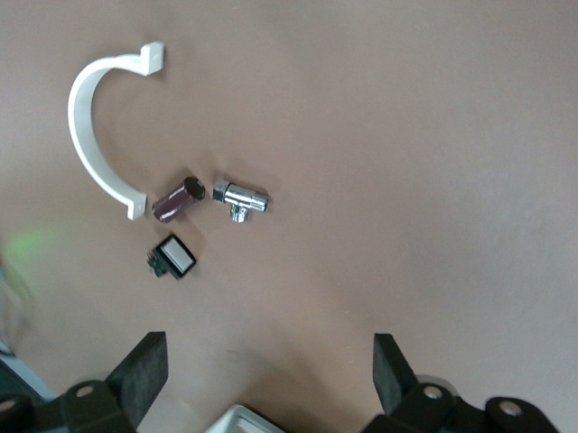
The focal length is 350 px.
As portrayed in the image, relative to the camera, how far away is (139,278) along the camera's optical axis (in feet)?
1.624

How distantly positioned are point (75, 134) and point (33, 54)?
0.310 feet

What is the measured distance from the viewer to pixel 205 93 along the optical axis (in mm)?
345

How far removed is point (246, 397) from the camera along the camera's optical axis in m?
0.559

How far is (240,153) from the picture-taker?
0.365m

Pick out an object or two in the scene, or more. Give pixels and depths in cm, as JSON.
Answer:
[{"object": "small white-faced switch", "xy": [172, 257], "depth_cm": 42.4}, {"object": "white curved clip", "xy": [82, 132], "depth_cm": 38.9}, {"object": "chrome fitting", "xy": [240, 196], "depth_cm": 36.8}, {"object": "dark brown cylinder", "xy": [177, 198], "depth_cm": 38.0}]

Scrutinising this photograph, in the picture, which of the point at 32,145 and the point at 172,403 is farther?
the point at 172,403

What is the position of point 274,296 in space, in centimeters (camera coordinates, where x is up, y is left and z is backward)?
(-9.6, 2.2, -44.3)

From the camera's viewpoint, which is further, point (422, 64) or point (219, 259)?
point (219, 259)

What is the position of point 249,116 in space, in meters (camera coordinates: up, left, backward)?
(0.102, 0.042, -0.344)

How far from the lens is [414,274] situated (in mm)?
375

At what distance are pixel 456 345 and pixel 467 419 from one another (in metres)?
0.348

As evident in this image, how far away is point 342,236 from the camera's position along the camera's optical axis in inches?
14.87

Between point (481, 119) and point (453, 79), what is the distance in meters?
0.041

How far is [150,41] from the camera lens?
336 millimetres

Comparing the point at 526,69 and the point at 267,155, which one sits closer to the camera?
the point at 526,69

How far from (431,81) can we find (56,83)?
391 mm

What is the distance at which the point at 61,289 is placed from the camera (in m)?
0.557
